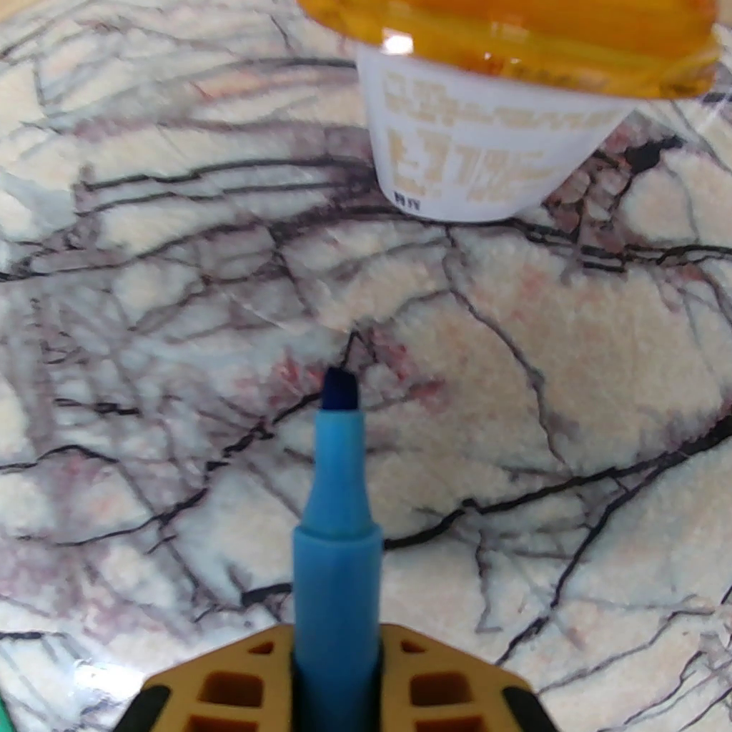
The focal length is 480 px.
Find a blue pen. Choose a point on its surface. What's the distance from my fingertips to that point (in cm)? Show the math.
Where the fingertips would meet: at (350, 608), depth ≈ 9.0 cm
Blue pen: at (338, 537), depth ≈ 6.7 cm
Ahead = object depth − fingertip depth = 6.7 − 9.0 = -2.3 cm
Right of the fingertips ≈ -0.2 cm
Down from the fingertips ≈ -2.5 cm
Straight-line distance = √(ahead² + right² + down²) = √((-2.3)² + (-0.2)² + (-2.5)²) = 3.4 cm
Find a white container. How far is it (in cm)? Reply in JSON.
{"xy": [462, 146], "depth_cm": 10.5}
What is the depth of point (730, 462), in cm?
13.6
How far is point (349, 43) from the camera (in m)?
0.175
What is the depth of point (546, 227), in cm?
15.5
